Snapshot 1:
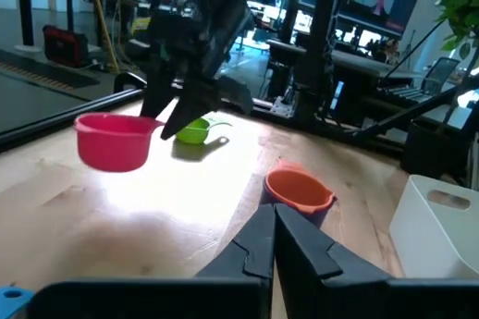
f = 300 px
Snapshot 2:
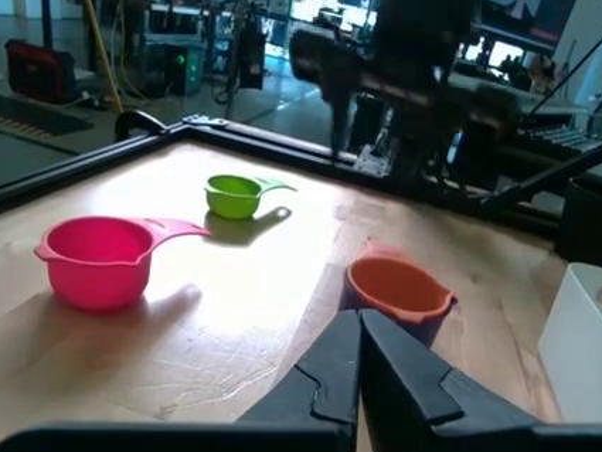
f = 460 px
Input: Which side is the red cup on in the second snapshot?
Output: left
